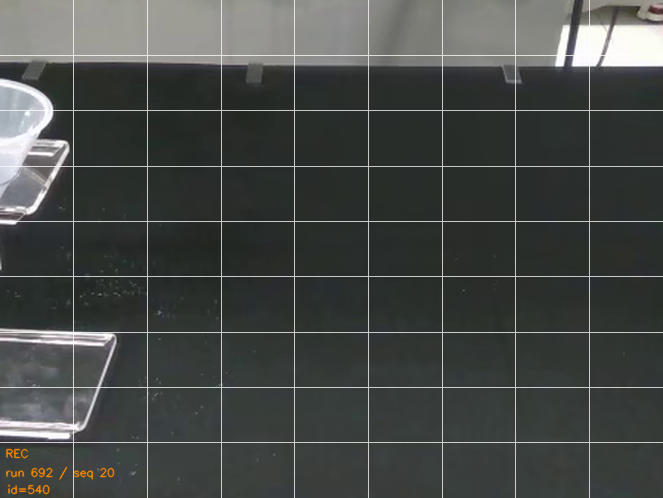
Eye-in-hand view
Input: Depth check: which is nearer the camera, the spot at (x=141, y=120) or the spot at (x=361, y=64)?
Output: Between the spot at (x=141, y=120) and the spot at (x=361, y=64), the one more in the foreground is the spot at (x=141, y=120).
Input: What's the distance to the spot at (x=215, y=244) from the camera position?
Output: From the lens, the spot at (x=215, y=244) is about 80.0 centimeters away.
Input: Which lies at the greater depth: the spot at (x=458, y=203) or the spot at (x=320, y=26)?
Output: Of the spot at (x=458, y=203) and the spot at (x=320, y=26), the camera is farther from the spot at (x=320, y=26).
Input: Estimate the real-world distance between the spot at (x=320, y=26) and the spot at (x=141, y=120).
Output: The vector from the spot at (x=320, y=26) to the spot at (x=141, y=120) has a length of 55.6 centimeters.
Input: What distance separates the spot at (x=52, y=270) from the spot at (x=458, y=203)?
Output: The spot at (x=52, y=270) and the spot at (x=458, y=203) sit about 37.0 centimeters from each other.
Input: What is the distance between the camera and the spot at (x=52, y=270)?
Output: The distance from the camera to the spot at (x=52, y=270) is 77.0 centimeters.
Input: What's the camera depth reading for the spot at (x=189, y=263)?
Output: The z-distance from the camera to the spot at (x=189, y=263) is 77.8 centimeters.
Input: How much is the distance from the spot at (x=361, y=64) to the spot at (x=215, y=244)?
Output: The spot at (x=361, y=64) and the spot at (x=215, y=244) are 77.4 centimeters apart.
